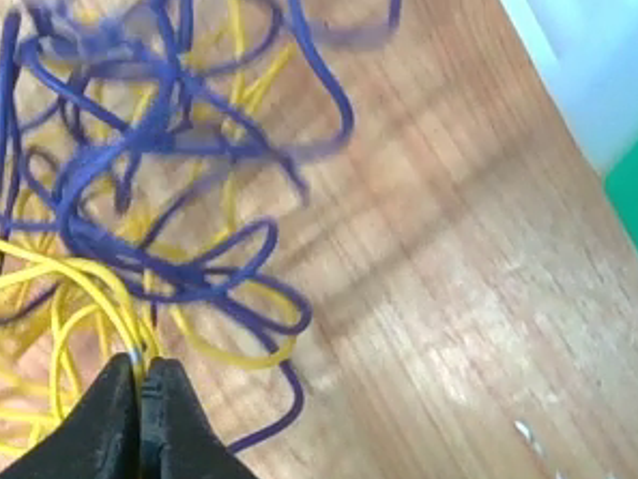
The distance from the camera to pixel x=243, y=265 comes out to 19.0 cm.
Along the optical axis, pixel x=361, y=303 is offset behind pixel x=168, y=387 by 5.3 cm.
Seen from the camera, pixel x=185, y=342 lies at a depth of 19.2 cm.
Pixel x=155, y=353 is at a depth of 19.0 cm.
Judging by eye, pixel x=505, y=213 is 16.8 cm from the camera.
